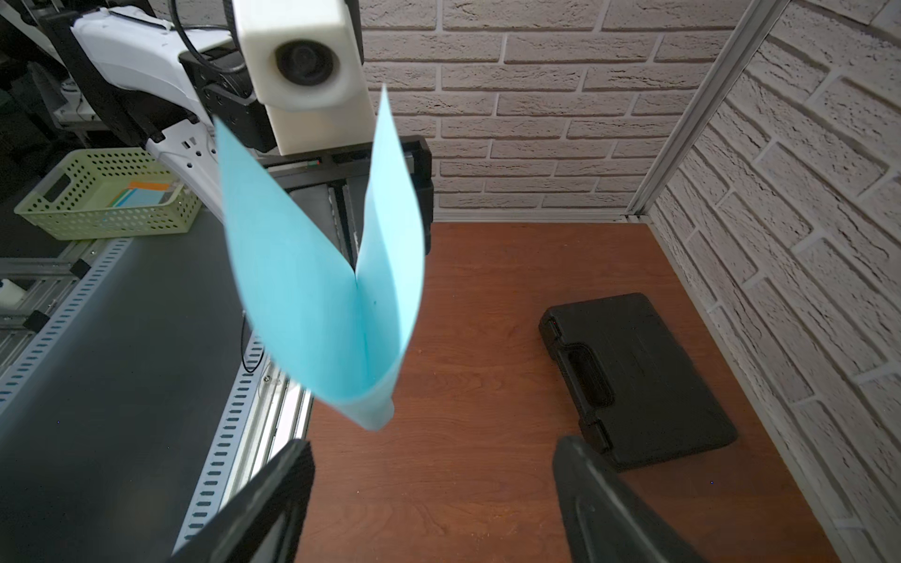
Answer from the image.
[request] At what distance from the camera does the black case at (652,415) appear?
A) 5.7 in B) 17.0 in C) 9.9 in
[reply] B
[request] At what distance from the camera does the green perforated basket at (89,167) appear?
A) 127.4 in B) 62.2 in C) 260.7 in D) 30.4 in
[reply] D
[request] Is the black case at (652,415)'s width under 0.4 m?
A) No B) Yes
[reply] B
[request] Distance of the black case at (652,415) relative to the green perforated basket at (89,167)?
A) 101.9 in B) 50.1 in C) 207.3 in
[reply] B
